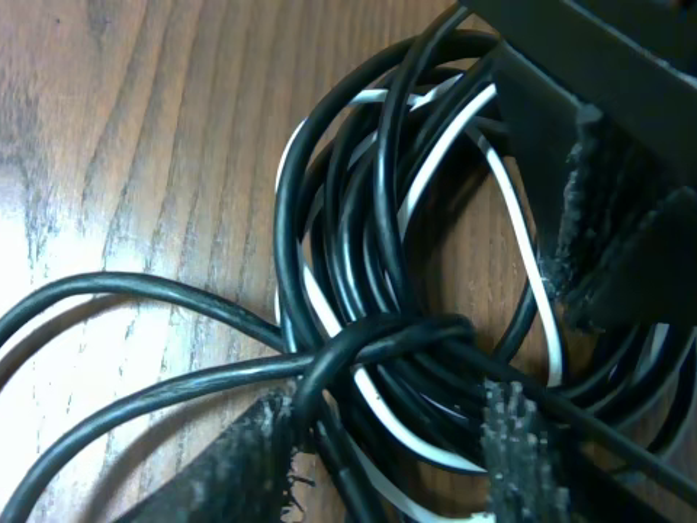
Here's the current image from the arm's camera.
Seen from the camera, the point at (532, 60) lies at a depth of 6 centimetres.
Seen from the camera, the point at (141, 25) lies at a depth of 14 centimetres.
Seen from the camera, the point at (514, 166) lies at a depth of 14 centimetres.
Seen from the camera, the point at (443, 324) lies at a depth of 10 centimetres.
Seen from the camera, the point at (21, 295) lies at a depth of 12 centimetres.
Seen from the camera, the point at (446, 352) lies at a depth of 10 centimetres.
